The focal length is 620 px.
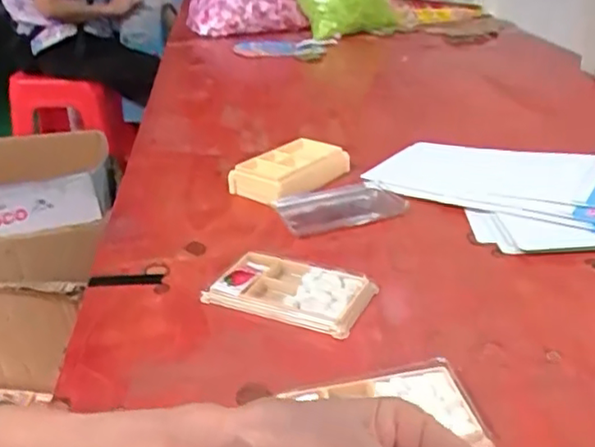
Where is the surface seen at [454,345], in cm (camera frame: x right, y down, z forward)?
(13.0, 10.2, 50.4)

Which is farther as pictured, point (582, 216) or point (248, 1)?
point (248, 1)

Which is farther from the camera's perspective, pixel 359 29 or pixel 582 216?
pixel 359 29

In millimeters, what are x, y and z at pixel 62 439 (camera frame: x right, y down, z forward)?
(-108, 100, 291)

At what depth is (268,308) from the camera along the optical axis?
0.536 m

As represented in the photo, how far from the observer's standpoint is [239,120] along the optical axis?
1.048 metres

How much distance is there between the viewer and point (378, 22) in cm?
156.8

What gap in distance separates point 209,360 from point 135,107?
199.1 centimetres

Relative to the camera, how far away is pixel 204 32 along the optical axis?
5.386ft

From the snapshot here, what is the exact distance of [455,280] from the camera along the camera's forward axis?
1.885 feet

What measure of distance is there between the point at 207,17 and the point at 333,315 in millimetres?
1336

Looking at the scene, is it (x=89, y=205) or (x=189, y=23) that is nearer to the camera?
(x=89, y=205)

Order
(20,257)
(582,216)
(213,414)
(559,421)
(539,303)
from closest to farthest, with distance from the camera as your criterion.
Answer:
(213,414)
(559,421)
(539,303)
(582,216)
(20,257)

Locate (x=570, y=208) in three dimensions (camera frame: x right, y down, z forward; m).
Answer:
(0.290, -0.016, 0.640)

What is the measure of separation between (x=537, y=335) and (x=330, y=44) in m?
1.112

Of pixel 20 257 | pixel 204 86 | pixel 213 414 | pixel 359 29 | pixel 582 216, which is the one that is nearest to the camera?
pixel 213 414

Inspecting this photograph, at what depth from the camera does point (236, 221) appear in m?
0.725

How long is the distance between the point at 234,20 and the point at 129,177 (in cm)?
95.7

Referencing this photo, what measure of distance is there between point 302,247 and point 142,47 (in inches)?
74.40

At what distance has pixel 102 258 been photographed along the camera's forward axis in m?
0.632

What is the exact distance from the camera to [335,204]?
72.5 cm

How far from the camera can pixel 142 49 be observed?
2307 mm

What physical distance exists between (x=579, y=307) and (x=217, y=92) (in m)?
0.833
